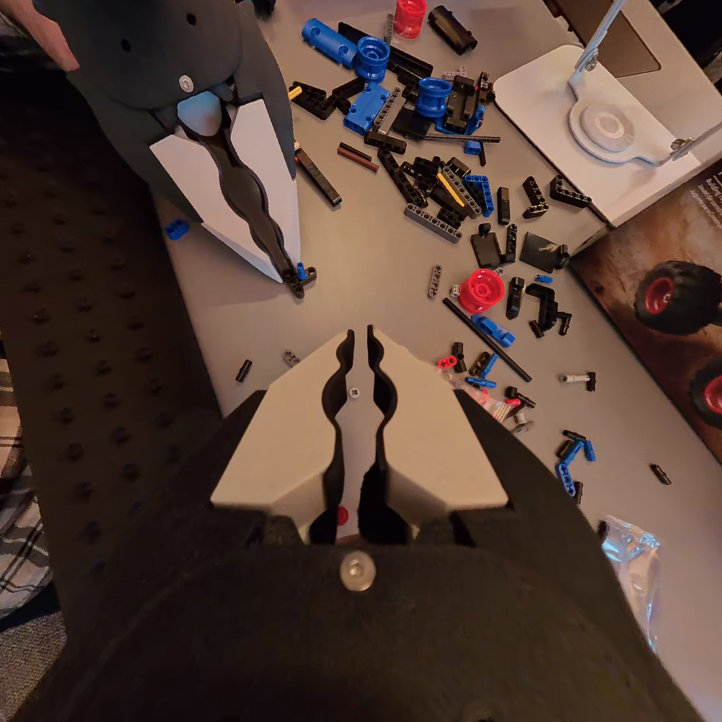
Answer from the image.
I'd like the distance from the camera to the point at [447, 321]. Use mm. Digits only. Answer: 249
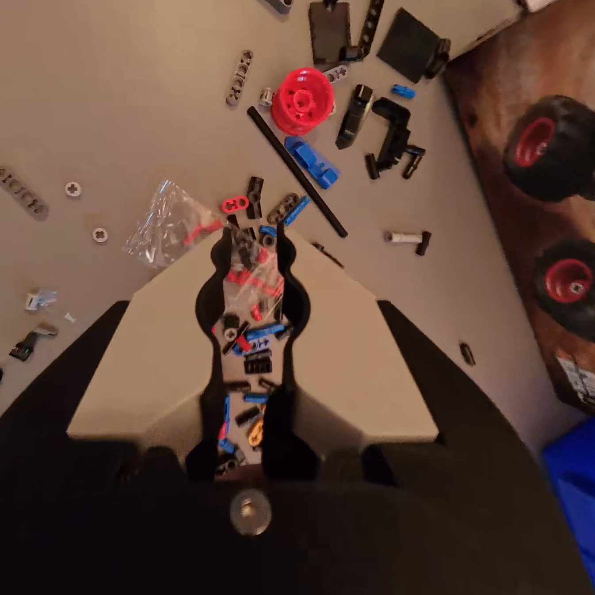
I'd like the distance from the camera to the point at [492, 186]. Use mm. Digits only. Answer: 245
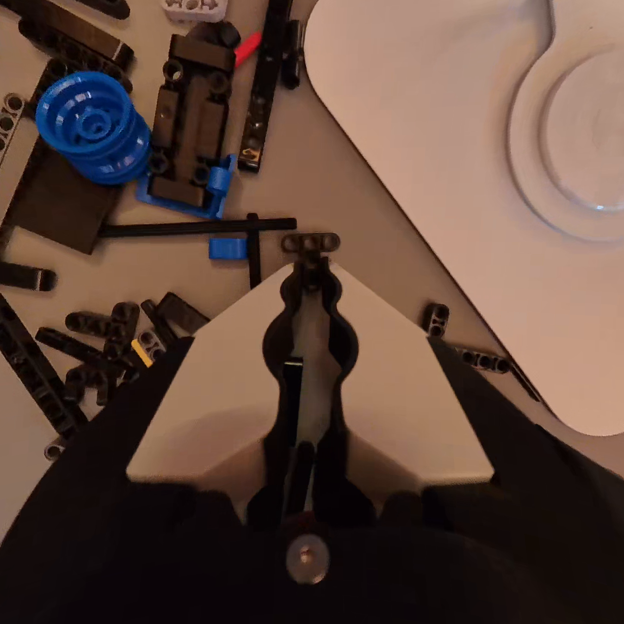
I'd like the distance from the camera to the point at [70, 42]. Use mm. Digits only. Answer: 132
